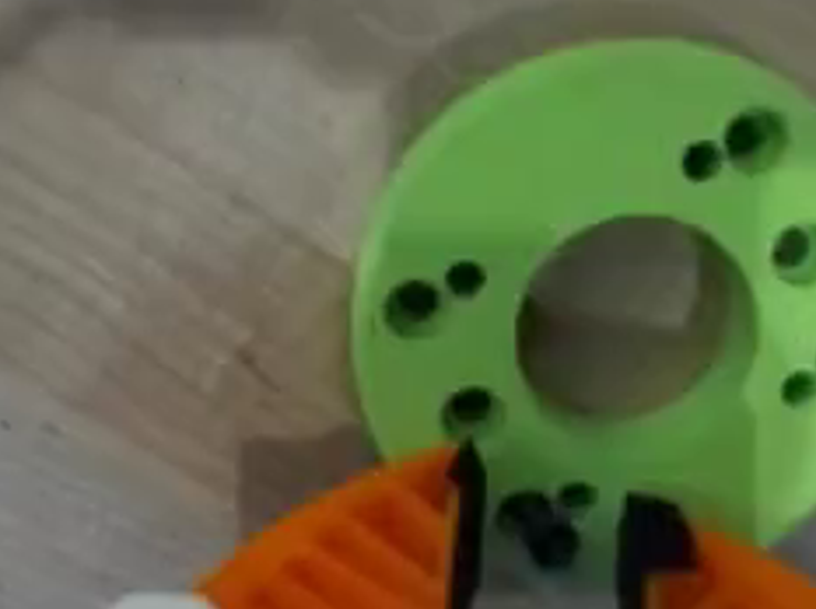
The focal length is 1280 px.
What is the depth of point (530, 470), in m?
0.200
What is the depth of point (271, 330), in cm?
21.2
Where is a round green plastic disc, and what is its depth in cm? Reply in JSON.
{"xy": [649, 127], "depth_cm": 19.0}
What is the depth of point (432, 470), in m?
0.186
